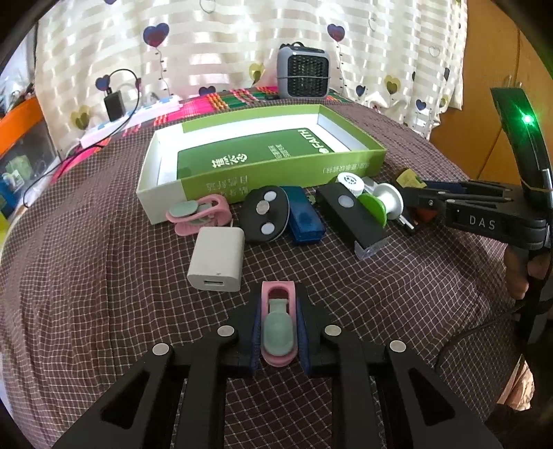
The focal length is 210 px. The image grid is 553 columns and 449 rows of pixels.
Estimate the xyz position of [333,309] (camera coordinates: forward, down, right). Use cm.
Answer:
(12.2, 4.6, 3.6)

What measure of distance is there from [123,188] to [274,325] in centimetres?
22.7

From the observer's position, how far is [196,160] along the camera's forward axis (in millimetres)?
222

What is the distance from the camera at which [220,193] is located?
0.534ft

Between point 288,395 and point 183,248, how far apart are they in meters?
0.123

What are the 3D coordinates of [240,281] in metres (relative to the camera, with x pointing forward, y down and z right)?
(0.127, 0.029, -0.022)

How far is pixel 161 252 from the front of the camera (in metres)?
0.146

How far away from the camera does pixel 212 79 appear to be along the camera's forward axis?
426mm

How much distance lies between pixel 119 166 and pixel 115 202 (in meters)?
0.088

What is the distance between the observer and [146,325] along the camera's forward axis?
0.109 m

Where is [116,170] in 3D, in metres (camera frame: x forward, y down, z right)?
(0.219, -0.087, -0.215)

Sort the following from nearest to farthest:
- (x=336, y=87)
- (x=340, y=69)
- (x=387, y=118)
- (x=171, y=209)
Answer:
1. (x=171, y=209)
2. (x=387, y=118)
3. (x=340, y=69)
4. (x=336, y=87)

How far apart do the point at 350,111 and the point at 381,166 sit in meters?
0.265

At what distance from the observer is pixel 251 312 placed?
0.089 m

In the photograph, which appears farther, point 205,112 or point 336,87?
point 336,87

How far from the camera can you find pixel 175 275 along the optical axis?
0.444ft

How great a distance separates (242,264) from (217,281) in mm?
22

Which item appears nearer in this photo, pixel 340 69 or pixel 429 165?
pixel 429 165

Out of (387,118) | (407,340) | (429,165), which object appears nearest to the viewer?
(407,340)

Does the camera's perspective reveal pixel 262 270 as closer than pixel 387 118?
Yes

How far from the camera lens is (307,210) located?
0.159 meters

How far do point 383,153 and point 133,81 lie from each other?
0.565m

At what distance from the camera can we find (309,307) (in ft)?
0.301
